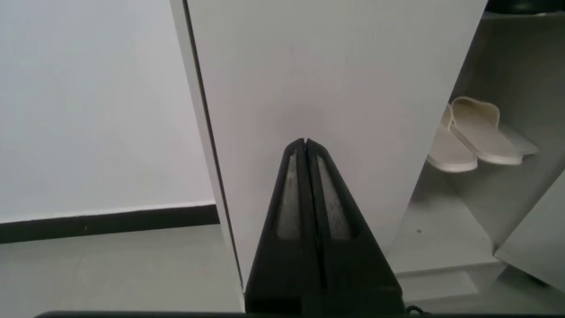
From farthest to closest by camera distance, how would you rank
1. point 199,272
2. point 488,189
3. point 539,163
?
point 199,272 > point 488,189 > point 539,163

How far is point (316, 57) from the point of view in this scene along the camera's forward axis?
249 millimetres

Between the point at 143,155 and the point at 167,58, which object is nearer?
the point at 167,58

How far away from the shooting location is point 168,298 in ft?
2.074

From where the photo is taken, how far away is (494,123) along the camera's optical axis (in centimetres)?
47.8

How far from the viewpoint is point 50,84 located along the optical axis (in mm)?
513

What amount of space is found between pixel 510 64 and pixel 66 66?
74.6 cm

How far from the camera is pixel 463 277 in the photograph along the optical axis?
0.642 meters

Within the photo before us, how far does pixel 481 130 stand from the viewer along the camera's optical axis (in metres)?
0.464

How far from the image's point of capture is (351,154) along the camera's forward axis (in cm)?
32.3

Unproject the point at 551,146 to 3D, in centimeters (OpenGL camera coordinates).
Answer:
(39.3, 1.8, -43.3)

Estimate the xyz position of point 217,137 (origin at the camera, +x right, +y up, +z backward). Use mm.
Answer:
(-61, 20, -281)

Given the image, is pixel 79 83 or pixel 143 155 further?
pixel 143 155

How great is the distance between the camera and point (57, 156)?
603 millimetres

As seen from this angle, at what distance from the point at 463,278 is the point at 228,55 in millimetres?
688

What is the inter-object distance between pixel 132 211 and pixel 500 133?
0.761 meters

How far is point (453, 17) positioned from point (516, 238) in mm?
433

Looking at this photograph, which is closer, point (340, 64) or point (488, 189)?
point (340, 64)

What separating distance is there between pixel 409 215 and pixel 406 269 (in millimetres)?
120

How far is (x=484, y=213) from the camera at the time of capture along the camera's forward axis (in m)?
0.577

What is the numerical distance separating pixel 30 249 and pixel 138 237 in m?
0.255

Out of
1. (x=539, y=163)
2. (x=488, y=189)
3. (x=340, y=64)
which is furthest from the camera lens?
(x=488, y=189)

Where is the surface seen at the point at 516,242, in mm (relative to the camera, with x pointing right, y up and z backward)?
(393, -140, -496)
